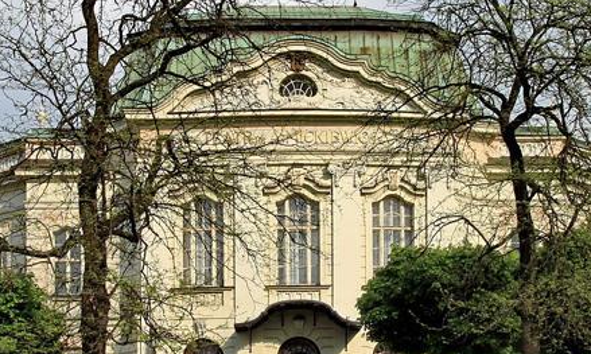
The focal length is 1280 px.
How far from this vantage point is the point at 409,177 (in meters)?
44.4

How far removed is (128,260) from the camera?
20289 millimetres

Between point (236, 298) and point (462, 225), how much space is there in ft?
26.7

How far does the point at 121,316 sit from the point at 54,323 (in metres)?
1.74

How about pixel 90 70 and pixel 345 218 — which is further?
pixel 345 218

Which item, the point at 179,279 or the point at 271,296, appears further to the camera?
the point at 271,296

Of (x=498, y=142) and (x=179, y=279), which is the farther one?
(x=498, y=142)

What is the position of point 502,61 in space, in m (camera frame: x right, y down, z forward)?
(3.93, -2.19, 24.36)

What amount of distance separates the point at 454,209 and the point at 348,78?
20.0 ft

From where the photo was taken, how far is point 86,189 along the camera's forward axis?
67.4 ft

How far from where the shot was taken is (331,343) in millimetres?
43746

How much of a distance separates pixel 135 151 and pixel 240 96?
2619 millimetres

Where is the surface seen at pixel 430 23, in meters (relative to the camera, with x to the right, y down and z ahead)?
(2.65, -3.02, 25.33)

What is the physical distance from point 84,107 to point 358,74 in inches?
949

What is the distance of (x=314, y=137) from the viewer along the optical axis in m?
43.2

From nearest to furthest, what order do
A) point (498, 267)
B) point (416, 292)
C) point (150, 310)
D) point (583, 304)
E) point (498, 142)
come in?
point (150, 310) < point (583, 304) < point (498, 267) < point (416, 292) < point (498, 142)

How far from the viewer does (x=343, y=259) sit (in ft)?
144

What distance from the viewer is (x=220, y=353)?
4410 centimetres

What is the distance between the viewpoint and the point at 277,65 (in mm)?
41675

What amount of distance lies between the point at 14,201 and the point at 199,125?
28778 mm

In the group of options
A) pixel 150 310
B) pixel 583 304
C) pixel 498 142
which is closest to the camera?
pixel 150 310

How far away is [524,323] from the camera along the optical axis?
24214mm

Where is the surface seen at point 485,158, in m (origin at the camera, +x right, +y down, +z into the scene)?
(6.72, -0.67, 45.47)
